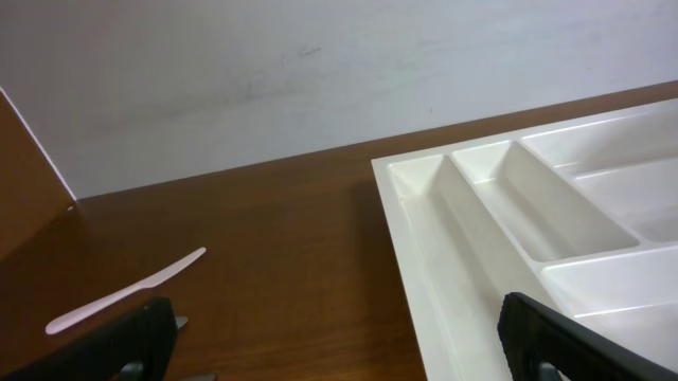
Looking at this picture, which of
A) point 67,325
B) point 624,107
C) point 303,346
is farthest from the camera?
point 624,107

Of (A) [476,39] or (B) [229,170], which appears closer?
(A) [476,39]

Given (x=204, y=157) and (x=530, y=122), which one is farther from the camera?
(x=204, y=157)

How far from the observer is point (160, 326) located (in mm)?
88

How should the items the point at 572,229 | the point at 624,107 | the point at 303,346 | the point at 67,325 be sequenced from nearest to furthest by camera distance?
the point at 303,346, the point at 572,229, the point at 67,325, the point at 624,107

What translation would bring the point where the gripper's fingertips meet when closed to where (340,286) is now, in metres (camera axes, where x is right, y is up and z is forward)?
(0.001, -0.058, 0.236)

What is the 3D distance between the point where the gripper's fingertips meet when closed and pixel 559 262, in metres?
0.216

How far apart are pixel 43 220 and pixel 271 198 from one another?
43.1 cm

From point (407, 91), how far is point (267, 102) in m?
0.236

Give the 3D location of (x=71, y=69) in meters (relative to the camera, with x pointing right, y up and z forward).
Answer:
(-0.440, 0.200, 0.556)

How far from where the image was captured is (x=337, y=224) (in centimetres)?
41.7

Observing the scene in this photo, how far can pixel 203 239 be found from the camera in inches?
17.79

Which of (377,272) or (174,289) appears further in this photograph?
(174,289)

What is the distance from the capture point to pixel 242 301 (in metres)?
0.341

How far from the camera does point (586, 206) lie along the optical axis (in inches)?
11.48

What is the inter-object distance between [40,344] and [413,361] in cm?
37.4

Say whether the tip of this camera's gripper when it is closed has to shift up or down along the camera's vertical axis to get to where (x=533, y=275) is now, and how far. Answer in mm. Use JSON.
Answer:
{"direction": "down", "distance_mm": 24}

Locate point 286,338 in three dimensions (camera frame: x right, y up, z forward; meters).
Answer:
(-0.046, -0.126, 0.293)

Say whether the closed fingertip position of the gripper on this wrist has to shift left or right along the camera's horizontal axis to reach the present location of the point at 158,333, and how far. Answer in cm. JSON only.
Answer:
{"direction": "left", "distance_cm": 4.6}

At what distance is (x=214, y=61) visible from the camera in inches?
21.64

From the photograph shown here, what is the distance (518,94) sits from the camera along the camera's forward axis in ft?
1.898

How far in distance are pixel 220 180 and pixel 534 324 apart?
58.3 centimetres

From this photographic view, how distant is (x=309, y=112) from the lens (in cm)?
58.9

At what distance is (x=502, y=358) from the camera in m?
0.239

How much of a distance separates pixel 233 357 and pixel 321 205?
0.729ft

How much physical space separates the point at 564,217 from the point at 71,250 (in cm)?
63.8

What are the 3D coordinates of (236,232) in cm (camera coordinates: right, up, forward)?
(-13.6, -5.3, 45.0)
